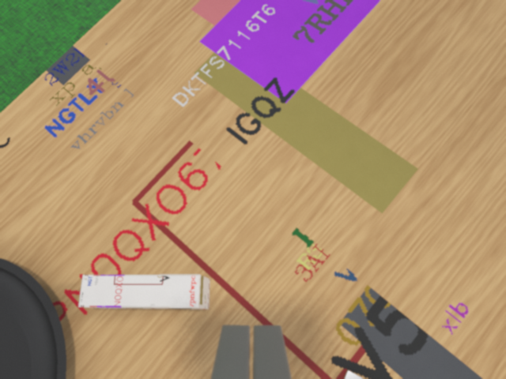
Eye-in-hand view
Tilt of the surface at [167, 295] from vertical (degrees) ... 90
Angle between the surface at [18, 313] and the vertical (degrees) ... 72
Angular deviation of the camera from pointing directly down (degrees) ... 18
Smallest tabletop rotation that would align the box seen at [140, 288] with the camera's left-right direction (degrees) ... 1
